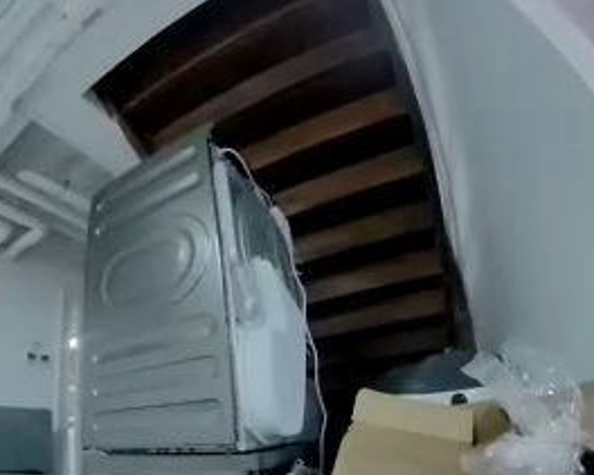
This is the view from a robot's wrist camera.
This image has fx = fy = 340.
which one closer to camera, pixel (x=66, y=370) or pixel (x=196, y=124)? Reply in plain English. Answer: When pixel (x=66, y=370) and pixel (x=196, y=124) are compared by distance to the camera, the closer is pixel (x=196, y=124).
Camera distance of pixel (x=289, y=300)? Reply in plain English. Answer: The camera sees pixel (x=289, y=300) at a depth of 0.91 m.
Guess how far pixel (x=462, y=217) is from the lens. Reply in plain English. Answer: From the look of it, pixel (x=462, y=217) is 1.94 m from the camera.
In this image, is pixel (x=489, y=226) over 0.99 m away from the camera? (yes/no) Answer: Yes.
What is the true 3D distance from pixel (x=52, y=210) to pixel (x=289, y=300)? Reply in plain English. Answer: Pixel (x=52, y=210) and pixel (x=289, y=300) are 1.72 m apart.
